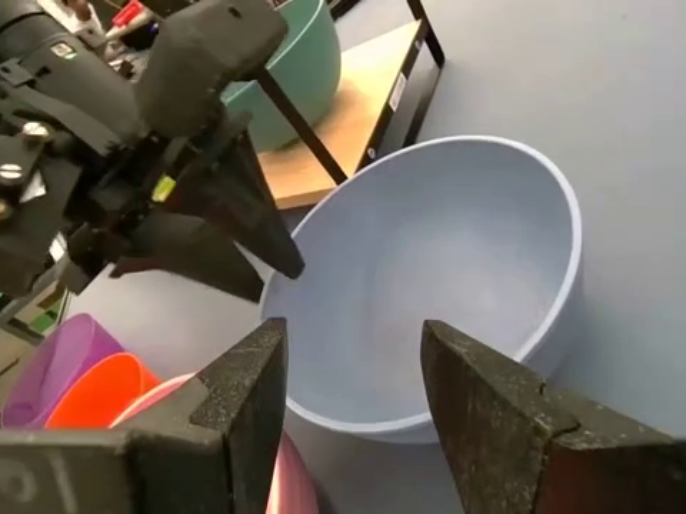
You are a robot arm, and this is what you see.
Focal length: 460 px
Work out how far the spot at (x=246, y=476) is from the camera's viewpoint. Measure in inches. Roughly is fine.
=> ~3 in
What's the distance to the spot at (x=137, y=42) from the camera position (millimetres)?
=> ~1078 mm
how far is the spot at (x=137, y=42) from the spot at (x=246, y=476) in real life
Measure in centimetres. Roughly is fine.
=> ~125 cm
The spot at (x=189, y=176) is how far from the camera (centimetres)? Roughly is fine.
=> ~20 cm
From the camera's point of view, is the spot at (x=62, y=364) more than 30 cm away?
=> yes
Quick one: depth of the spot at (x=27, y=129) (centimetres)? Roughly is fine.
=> ~17 cm
